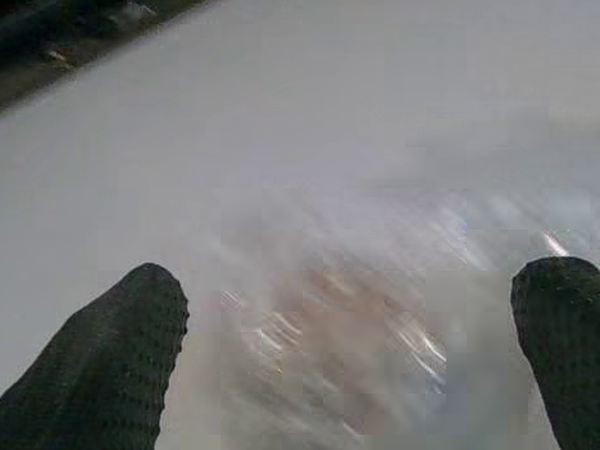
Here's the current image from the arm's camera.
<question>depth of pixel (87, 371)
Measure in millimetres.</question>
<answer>66 millimetres.</answer>
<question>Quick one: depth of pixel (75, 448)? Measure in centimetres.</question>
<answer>6.0 centimetres.</answer>
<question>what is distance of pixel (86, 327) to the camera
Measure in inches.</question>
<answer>3.0 inches.</answer>
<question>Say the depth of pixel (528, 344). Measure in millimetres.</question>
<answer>94 millimetres.</answer>
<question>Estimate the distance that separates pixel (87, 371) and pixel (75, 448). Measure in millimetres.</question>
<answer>10 millimetres.</answer>
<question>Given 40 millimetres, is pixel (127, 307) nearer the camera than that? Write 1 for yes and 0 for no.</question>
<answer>0</answer>
